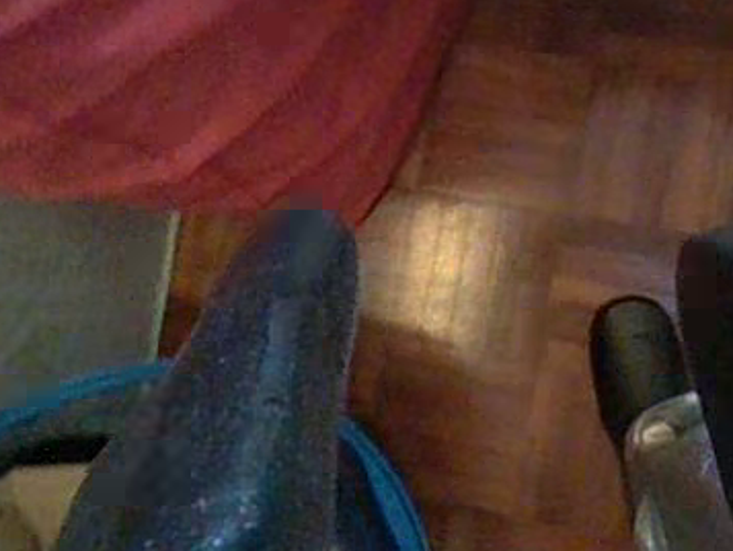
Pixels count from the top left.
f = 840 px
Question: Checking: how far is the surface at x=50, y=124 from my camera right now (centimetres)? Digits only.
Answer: 34.7

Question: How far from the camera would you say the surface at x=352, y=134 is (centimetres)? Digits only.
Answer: 55.9

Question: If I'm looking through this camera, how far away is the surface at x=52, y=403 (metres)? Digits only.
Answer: 0.556

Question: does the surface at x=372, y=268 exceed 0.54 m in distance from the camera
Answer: Yes

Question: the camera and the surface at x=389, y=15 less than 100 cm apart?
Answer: Yes

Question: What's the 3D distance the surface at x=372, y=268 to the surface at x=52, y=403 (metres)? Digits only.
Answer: 0.263

